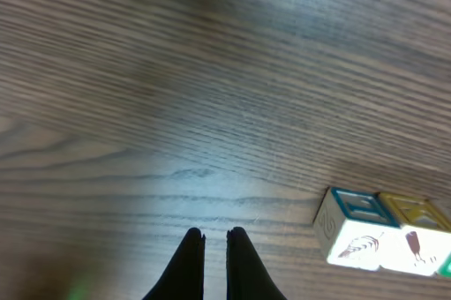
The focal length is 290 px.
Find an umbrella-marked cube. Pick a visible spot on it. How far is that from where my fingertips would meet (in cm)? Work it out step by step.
Where the fingertips would meet: at (209, 243), depth ≈ 9.5 cm
Umbrella-marked cube: at (355, 221), depth ≈ 14.3 cm
Ahead = object depth - fingertip depth = 14.3 - 9.5 = 4.8 cm
Right of the fingertips ≈ 7.3 cm
Down from the fingertips ≈ 0.6 cm
Distance = sqrt(ahead^2 + right^2 + down^2) = sqrt(4.8^2 + 7.3^2 + 0.6^2) = 8.8 cm
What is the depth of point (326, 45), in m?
0.14
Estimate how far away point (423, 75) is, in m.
0.14
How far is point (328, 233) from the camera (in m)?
0.16
